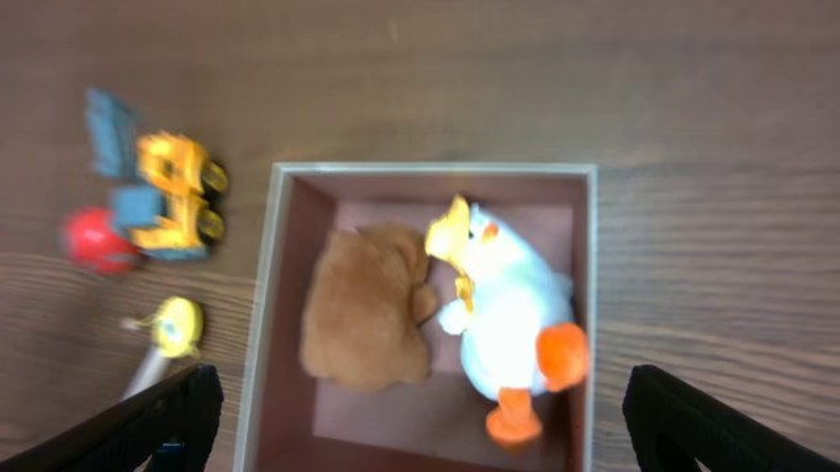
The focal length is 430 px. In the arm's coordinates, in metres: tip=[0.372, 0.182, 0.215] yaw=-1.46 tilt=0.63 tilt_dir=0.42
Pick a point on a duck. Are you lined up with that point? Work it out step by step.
Duck: pixel (508, 315)
Where the gripper would land, going straight down: (475, 338)
Gap right in the picture ~ 0.019 m
Gap up in the picture ~ 0.013 m
Picture right, in the arm's axes = (cos(yaw), sin(yaw)) = (cos(-1.46), sin(-1.46)) = (0.111, -0.994)
Picture up, in the arm's axes = (-sin(yaw), cos(yaw)) = (0.994, 0.111)
Move = gap right * picture right + gap up * picture up = 0.019 * (0.111, -0.994) + 0.013 * (0.994, 0.111) = (0.015, -0.017) m
Target = tip + move = (0.372, 0.182) + (0.015, -0.017) = (0.387, 0.165) m
Distance to move = sqrt(0.015**2 + (-0.017)**2) = 0.023 m
Lined up (within 0.02 m)? 0.023 >= 0.02, so no
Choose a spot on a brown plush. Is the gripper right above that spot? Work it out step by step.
Brown plush: pixel (372, 302)
Where the gripper would land, going straight down: (475, 338)
Gap right in the picture ~ -0.065 m
Gap up in the picture ~ 0.020 m
Picture right, in the arm's axes = (cos(yaw), sin(yaw)) = (cos(-1.46), sin(-1.46)) = (0.111, -0.994)
Picture up, in the arm's axes = (-sin(yaw), cos(yaw)) = (0.994, 0.111)
Move = gap right * picture right + gap up * picture up = -0.065 * (0.111, -0.994) + 0.020 * (0.994, 0.111) = (0.013, 0.067) m
Target = tip + move = (0.372, 0.182) + (0.013, 0.067) = (0.385, 0.249) m
Distance to move = sqrt(0.013**2 + 0.067**2) = 0.068 m
Lined up (within 0.02 m)? 0.068 >= 0.02, so no
